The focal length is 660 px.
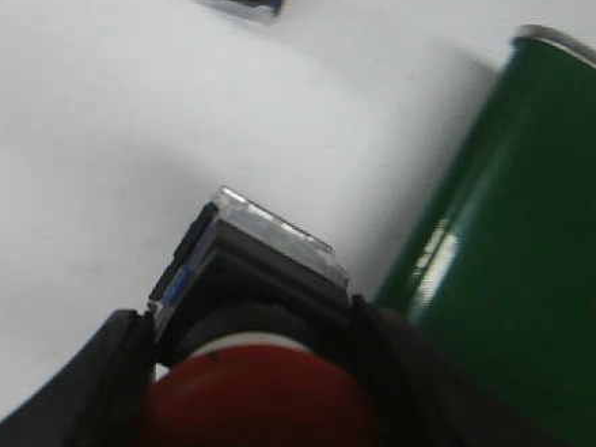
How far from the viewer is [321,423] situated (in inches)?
3.70

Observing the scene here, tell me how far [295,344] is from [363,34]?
0.687 feet

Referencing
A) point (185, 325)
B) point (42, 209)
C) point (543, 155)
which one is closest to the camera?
point (185, 325)

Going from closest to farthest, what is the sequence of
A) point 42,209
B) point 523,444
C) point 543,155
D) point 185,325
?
point 523,444
point 185,325
point 543,155
point 42,209

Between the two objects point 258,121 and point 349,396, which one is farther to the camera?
point 258,121

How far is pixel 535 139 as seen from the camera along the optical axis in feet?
0.759

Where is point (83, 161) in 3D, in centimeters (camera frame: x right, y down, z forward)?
(-9.2, -2.7, 28.0)

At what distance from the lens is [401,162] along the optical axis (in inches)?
11.72

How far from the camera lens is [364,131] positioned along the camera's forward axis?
29.4cm

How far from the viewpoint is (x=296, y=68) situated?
288mm

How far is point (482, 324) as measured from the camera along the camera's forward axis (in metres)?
0.236

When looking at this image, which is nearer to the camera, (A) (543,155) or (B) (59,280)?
(A) (543,155)

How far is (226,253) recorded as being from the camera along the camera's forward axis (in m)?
0.127

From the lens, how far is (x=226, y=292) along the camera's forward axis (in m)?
0.129

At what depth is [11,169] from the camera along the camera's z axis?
276 mm

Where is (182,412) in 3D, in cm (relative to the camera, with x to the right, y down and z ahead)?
(-1.6, 2.6, 9.3)

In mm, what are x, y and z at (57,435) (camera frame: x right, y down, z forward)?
(-27, 24, 75)

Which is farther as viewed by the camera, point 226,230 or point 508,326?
point 508,326

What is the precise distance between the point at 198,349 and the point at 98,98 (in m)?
0.196

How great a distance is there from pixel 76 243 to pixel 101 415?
211mm

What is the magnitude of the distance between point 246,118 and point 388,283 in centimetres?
9.8

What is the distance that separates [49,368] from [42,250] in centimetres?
5.2

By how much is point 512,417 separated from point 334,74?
22.2 centimetres
